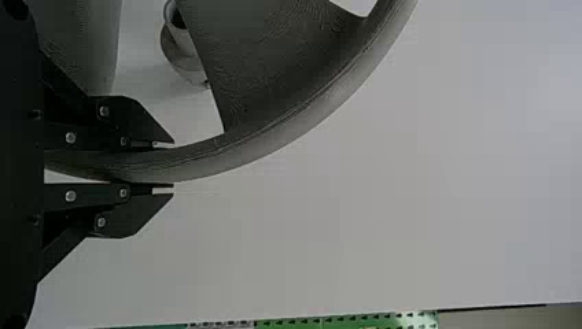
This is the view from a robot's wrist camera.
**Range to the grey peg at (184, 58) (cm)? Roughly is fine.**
28 centimeters

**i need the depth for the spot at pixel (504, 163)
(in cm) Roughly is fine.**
39 centimeters

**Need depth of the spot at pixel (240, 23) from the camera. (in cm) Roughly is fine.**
14 centimeters

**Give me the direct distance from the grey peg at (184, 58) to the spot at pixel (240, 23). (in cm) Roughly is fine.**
17 centimeters

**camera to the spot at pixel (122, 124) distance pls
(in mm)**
122 millimeters

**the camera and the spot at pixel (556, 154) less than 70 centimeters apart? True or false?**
true

